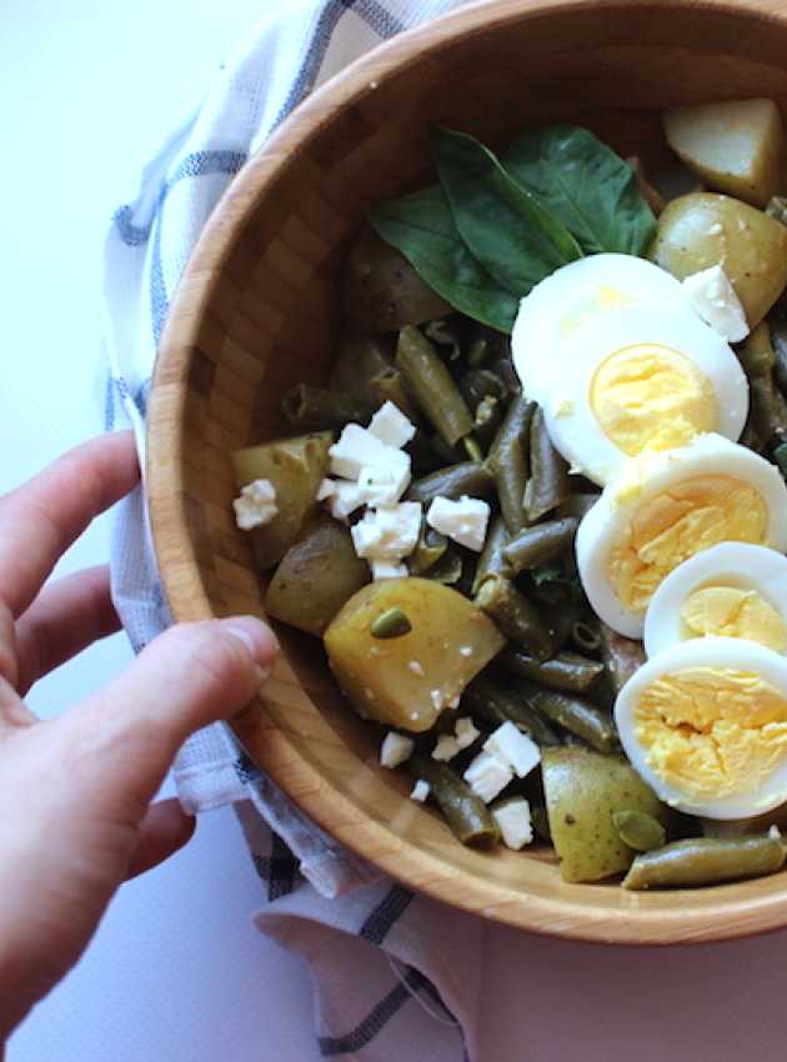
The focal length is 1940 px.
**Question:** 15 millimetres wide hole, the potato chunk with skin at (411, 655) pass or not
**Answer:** No.

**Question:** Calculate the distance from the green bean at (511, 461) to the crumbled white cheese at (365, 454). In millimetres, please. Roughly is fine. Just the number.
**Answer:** 35

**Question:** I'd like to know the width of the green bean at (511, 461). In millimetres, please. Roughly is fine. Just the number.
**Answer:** 10

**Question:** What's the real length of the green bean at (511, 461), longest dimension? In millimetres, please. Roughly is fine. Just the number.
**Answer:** 33

